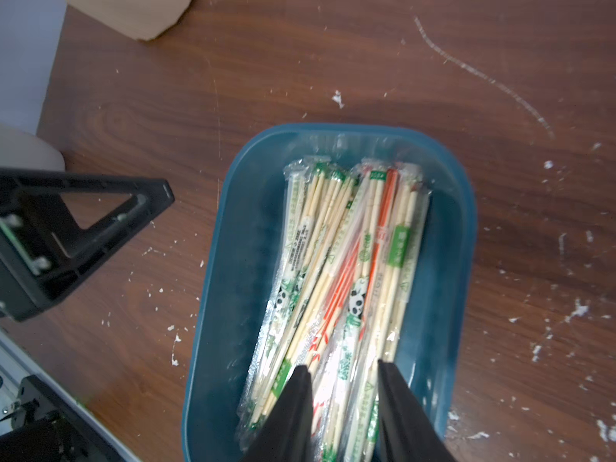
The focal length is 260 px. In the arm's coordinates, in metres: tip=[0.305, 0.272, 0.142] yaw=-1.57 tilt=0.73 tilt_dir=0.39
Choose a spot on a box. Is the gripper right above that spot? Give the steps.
Box: pixel (220, 280)
Spot straight below the gripper: (383, 335)
Error right in the picture ≈ -0.115 m
Error up in the picture ≈ 0.037 m
Picture right, in the arm's axes = (cos(yaw), sin(yaw)) = (cos(-1.57), sin(-1.57)) = (0.001, -1.000)
Picture up, in the arm's axes = (-sin(yaw), cos(yaw)) = (1.000, 0.001)
Move = error right * picture right + error up * picture up = -0.115 * (0.001, -1.000) + 0.037 * (1.000, 0.001) = (0.037, 0.115) m
Goal = tip + move = (0.305, 0.272) + (0.037, 0.115) = (0.342, 0.387) m
Distance to move = sqrt(0.037^2 + 0.115^2) = 0.121 m
Lined up (within 0.02 m)? 0.121 >= 0.02, so no
